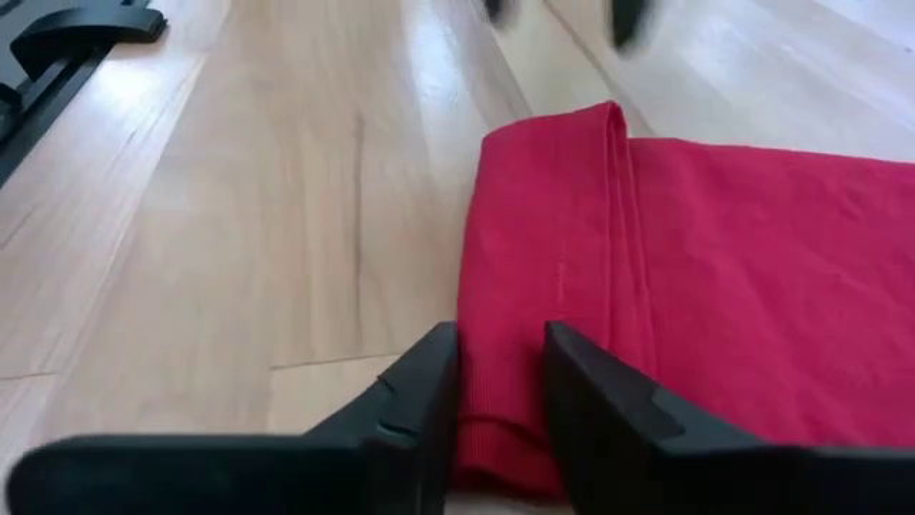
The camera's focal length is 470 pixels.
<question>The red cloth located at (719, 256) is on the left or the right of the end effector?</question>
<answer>right</answer>
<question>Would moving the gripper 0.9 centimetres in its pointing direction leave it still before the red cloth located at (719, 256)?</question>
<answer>yep</answer>
